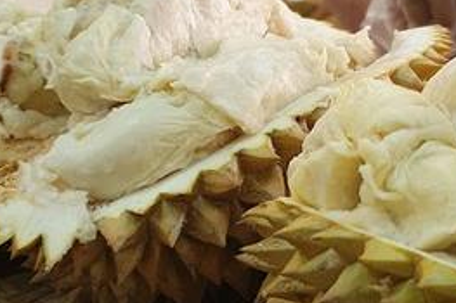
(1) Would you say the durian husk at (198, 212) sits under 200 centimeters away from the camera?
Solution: yes
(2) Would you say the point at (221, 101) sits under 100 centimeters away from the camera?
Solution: yes
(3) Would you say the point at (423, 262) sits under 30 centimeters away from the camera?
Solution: no
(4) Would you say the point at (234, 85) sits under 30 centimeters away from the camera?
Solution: no
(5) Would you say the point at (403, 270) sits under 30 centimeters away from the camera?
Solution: no
